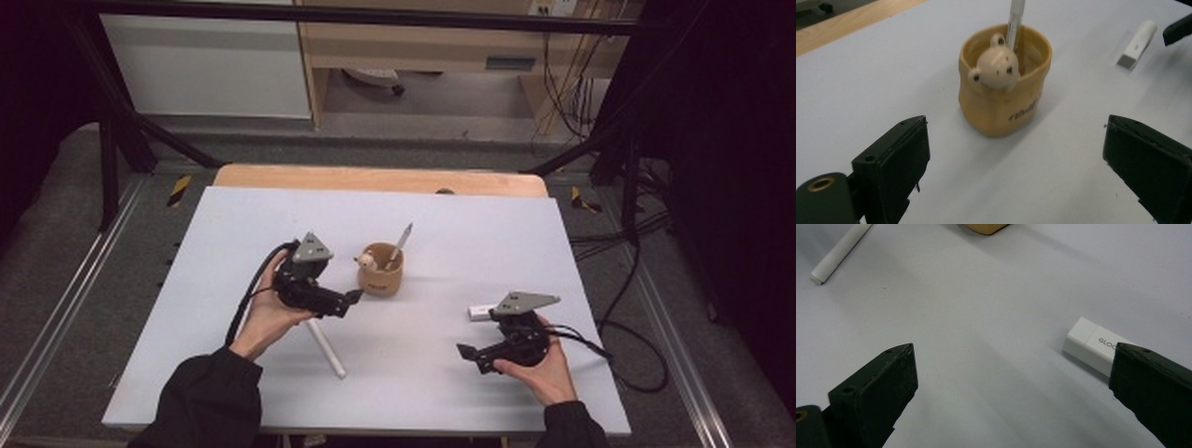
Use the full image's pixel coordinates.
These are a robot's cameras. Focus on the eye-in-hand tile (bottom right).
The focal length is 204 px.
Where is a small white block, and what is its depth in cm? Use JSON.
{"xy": [1090, 344], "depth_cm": 11.9}
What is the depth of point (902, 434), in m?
0.125
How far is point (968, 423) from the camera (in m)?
0.124
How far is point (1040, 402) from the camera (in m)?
0.125
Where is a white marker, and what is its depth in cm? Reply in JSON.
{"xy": [840, 252], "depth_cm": 21.8}
